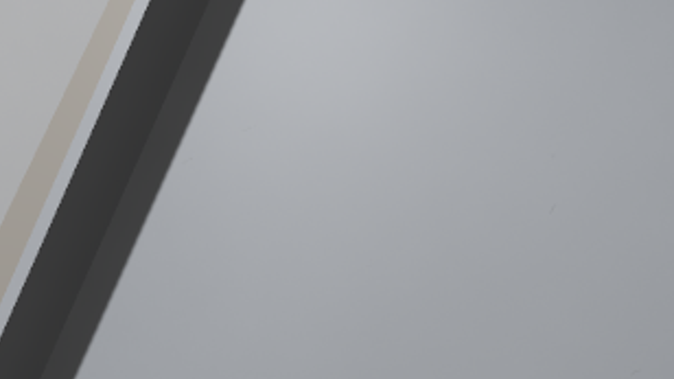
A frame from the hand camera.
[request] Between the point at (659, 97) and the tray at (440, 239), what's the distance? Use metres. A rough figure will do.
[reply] Close to 0.06 metres.
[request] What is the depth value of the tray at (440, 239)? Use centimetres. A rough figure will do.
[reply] It's roughly 19 centimetres from the lens.
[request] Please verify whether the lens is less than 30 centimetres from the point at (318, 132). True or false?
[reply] True.
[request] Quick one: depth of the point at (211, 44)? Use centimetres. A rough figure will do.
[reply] About 20 centimetres from the camera.
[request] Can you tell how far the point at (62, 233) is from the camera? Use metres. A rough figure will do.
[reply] 0.18 metres or so.
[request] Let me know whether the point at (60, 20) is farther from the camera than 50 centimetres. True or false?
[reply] False.
